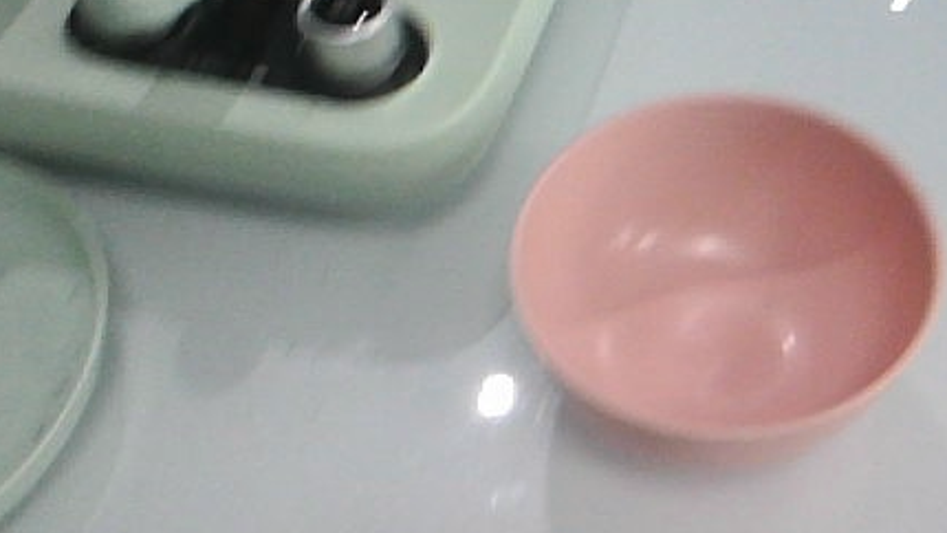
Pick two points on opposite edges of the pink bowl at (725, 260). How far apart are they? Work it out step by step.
Real size ≈ 13.8 cm
Opposite edges: (512, 269), (939, 269)
Apparent size = 939 − 512 = 427 px
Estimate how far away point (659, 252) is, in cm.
38.2
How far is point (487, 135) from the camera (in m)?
0.400
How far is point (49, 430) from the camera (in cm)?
35.5
